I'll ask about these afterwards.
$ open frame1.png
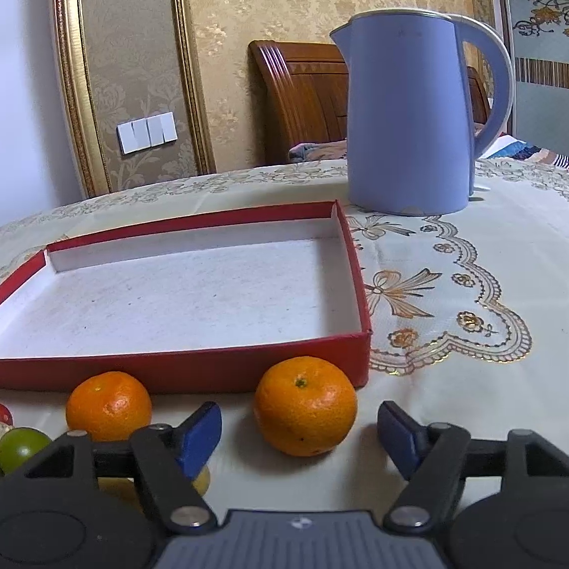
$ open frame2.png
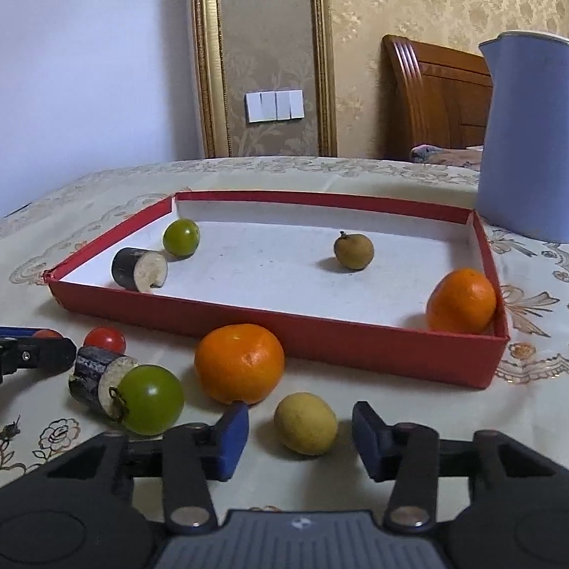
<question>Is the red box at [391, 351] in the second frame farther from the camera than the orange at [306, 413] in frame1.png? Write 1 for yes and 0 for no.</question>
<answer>1</answer>
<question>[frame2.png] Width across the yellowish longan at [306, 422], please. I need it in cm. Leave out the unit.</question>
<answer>3</answer>
